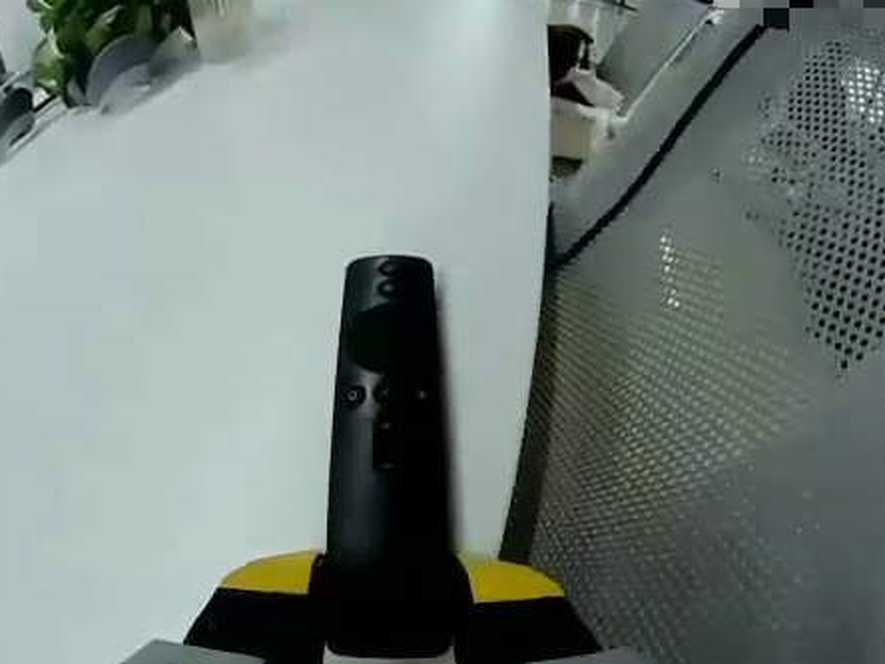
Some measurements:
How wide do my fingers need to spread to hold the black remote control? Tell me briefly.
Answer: The real-world width of the black remote control is close to 3.4 cm.
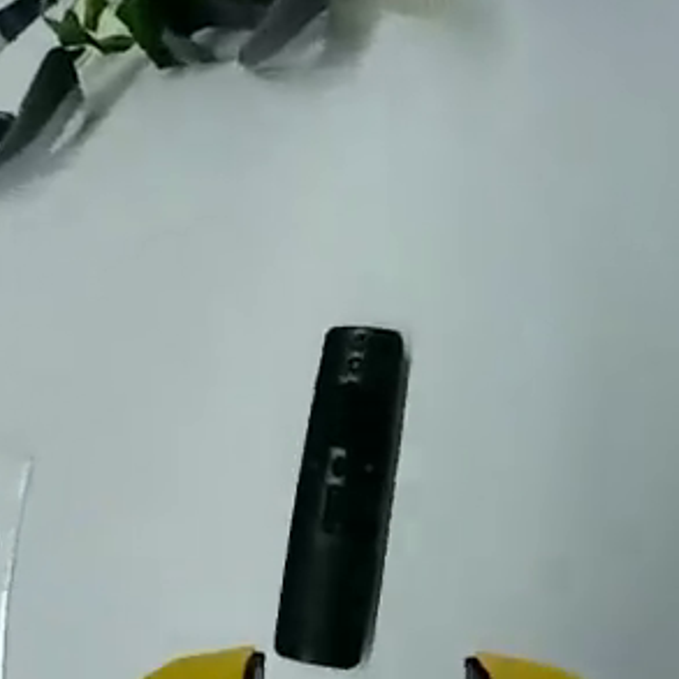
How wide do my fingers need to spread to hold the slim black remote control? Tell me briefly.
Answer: The real-world width of the slim black remote control is close to 4.0 cm.
